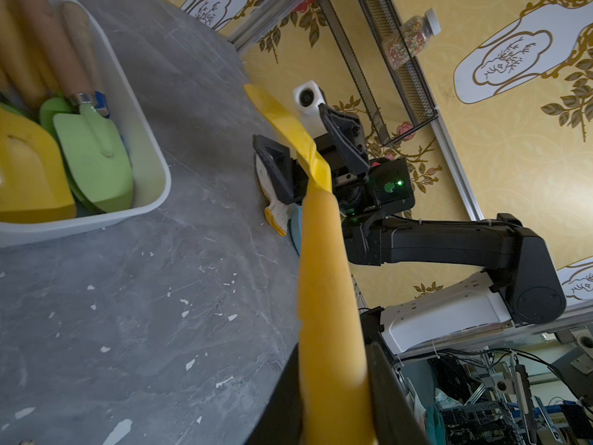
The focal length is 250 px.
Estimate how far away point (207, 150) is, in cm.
44.5
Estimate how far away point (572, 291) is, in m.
0.656
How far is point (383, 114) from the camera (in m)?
0.673
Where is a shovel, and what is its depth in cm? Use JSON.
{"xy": [89, 138], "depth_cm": 23.3}
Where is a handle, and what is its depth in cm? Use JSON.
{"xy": [69, 70], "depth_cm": 22.6}
